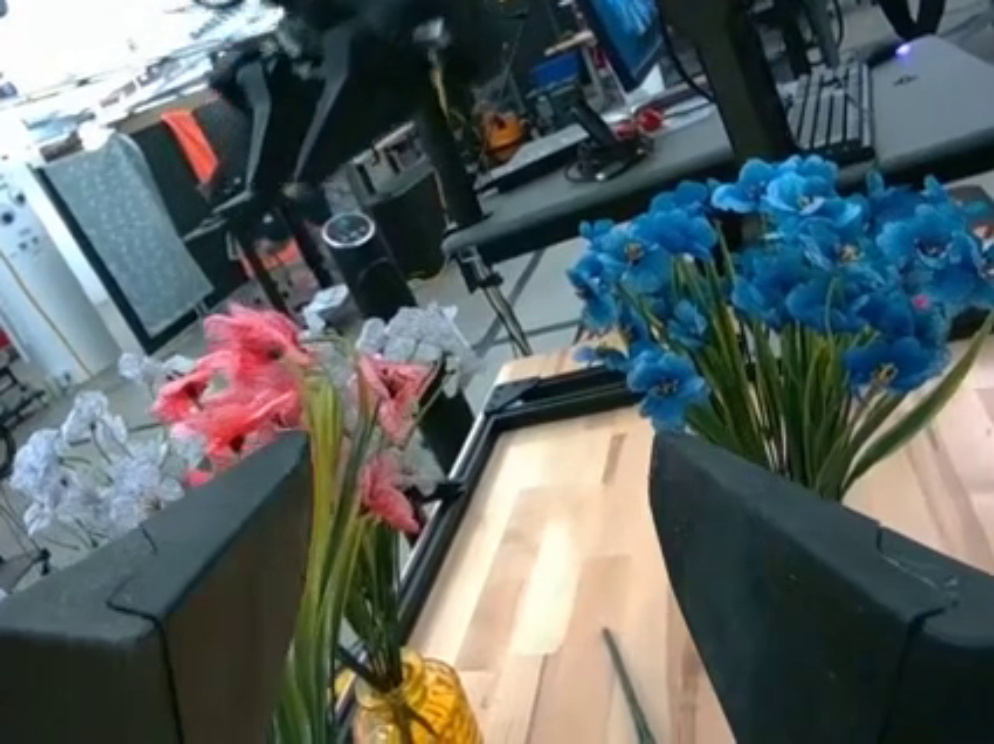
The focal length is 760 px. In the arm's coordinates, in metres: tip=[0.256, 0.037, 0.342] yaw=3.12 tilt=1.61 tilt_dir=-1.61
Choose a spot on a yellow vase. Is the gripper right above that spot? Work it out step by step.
Yellow vase: pixel (443, 707)
Spot straight below the gripper: below the image
Gap right in the image ~ -0.114 m
Gap up in the image ~ 0.269 m
Image right, in the arm's axes = (cos(yaw), sin(yaw)) = (cos(3.12), sin(3.12)) = (-1.000, 0.022)
Image up, in the arm's axes = (-sin(yaw), cos(yaw)) = (-0.022, -1.000)
Move = gap right * image right + gap up * image up = -0.114 * (-1.000, 0.022) + 0.269 * (-0.022, -1.000) = (0.108, -0.272) m
New position = tip + move = (0.256, 0.037) + (0.108, -0.272) = (0.364, -0.235) m
Length of the move = sqrt(0.108**2 + (-0.272)**2) = 0.293 m
Lined up (within 0.02 m)? 0.293 >= 0.02, so no
